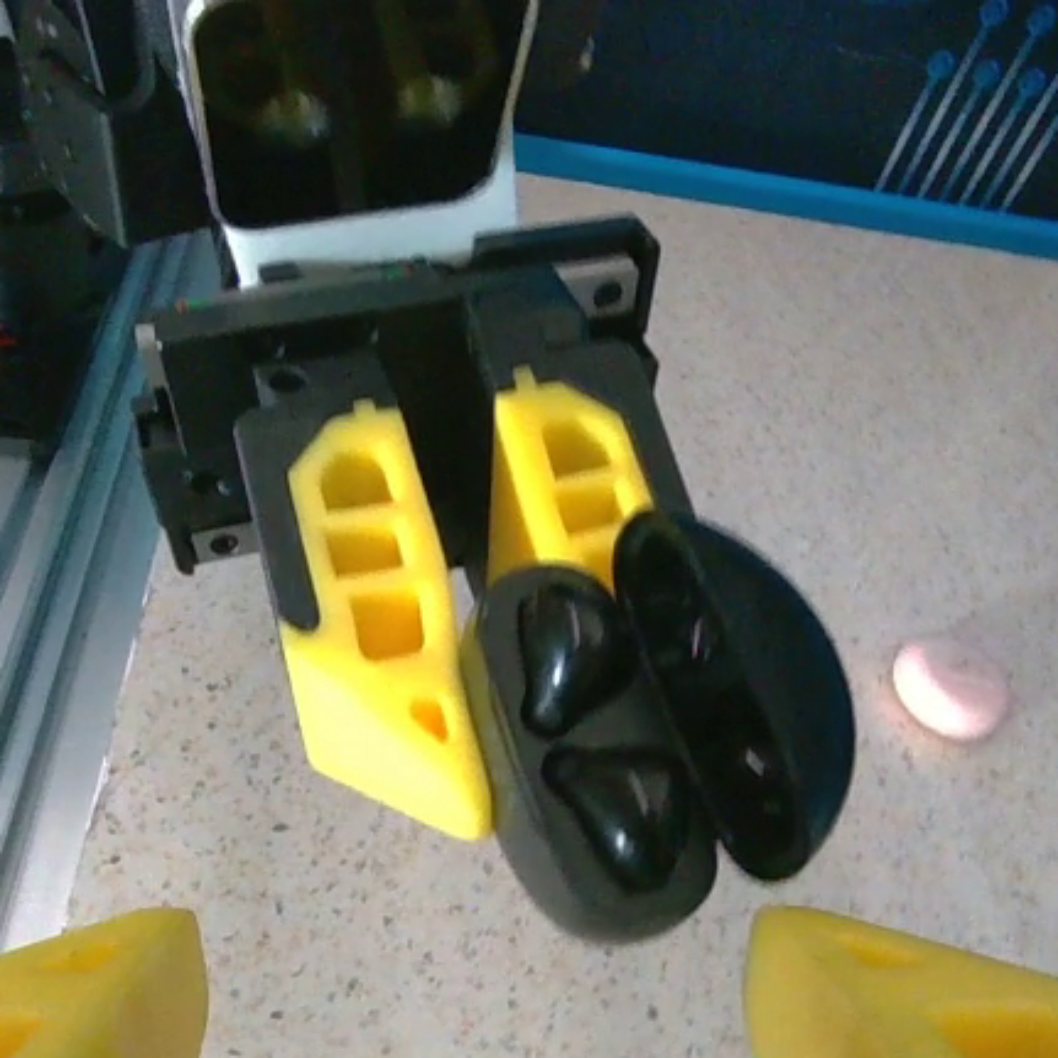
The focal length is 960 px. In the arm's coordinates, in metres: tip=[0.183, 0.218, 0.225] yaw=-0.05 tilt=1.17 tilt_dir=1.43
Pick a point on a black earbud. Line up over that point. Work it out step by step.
Black earbud: pixel (580, 656)
Where the gripper would land: below the picture
Error right in the picture ≈ 0.014 m
Error up in the picture ≈ 0.038 m
Picture right, in the arm's axes = (cos(yaw), sin(yaw)) = (cos(-0.05), sin(-0.05)) = (0.999, -0.050)
Picture up, in the arm's axes = (-sin(yaw), cos(yaw)) = (0.050, 0.999)
Move = error right × picture right + error up × picture up = 0.014 × (0.999, -0.050) + 0.038 × (0.050, 0.999) = (0.016, 0.037) m
New position = tip + move = (0.183, 0.218) + (0.016, 0.037) = (0.199, 0.255) m
Distance to move = √(0.016² + 0.037²) = 0.040 m
Lined up before the move (within 0.02 m)? 0.040 ≥ 0.02, so no
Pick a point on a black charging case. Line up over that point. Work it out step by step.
Black charging case: pixel (666, 722)
Where the gripper would land: below the picture
Error right in the picture ≈ 0.026 m
Error up in the picture ≈ 0.033 m
Picture right, in the arm's axes = (cos(yaw), sin(yaw)) = (cos(-0.05), sin(-0.05)) = (0.999, -0.050)
Picture up, in the arm's axes = (-sin(yaw), cos(yaw)) = (0.050, 0.999)
Move = error right × picture right + error up × picture up = 0.026 × (0.999, -0.050) + 0.033 × (0.050, 0.999) = (0.028, 0.032) m
New position = tip + move = (0.183, 0.218) + (0.028, 0.032) = (0.211, 0.250) m
Distance to move = √(0.028² + 0.032²) = 0.043 m
Lined up before the move (within 0.02 m)? 0.043 ≥ 0.02, so no
